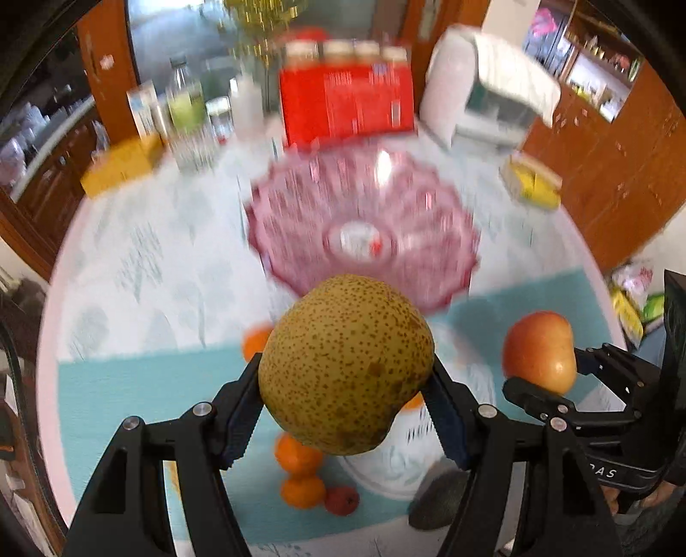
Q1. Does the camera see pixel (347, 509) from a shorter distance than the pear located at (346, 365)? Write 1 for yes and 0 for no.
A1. 0

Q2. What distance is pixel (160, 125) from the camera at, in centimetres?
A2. 36.9 cm

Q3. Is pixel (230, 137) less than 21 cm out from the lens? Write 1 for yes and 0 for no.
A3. 0

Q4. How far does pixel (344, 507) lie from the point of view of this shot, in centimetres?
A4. 17.5 cm

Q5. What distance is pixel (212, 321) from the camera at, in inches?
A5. 10.6 in

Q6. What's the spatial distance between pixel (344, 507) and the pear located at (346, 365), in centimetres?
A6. 19.5 cm

